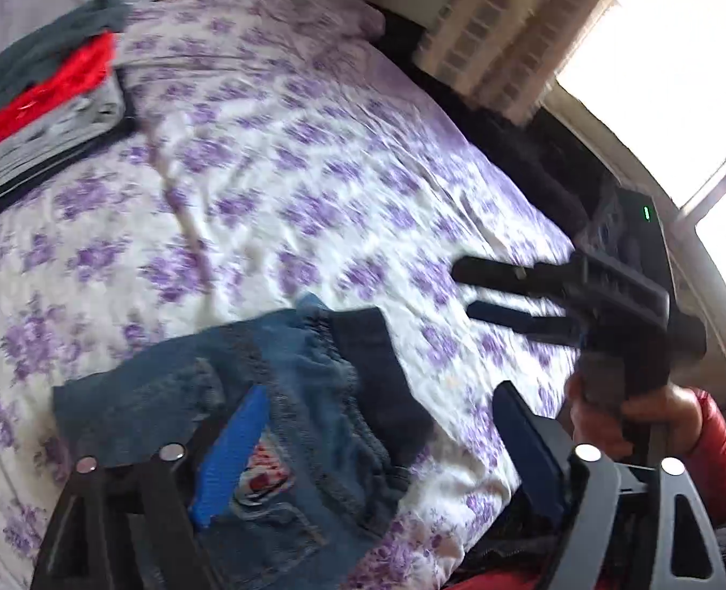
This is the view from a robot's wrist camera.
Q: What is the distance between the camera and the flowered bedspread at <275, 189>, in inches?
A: 13.6
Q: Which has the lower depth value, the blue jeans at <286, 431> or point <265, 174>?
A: blue jeans at <286, 431>
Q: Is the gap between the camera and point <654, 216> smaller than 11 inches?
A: Yes.
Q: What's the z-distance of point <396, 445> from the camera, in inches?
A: 8.7
